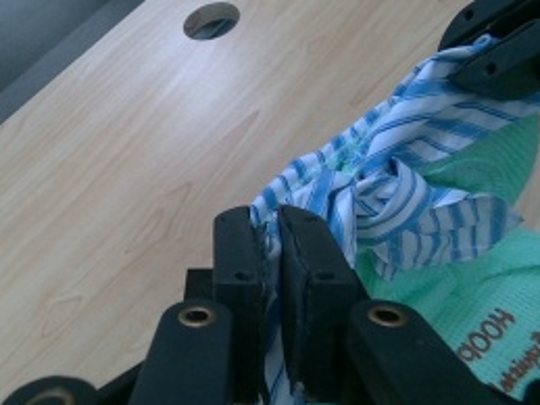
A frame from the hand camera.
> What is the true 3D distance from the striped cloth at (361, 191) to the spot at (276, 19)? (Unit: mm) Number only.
292
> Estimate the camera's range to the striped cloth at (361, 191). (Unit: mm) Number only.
114
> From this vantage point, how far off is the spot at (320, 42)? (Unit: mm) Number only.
345
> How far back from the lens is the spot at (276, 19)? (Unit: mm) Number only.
368
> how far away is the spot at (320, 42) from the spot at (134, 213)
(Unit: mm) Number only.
186
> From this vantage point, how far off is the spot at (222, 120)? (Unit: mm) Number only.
319
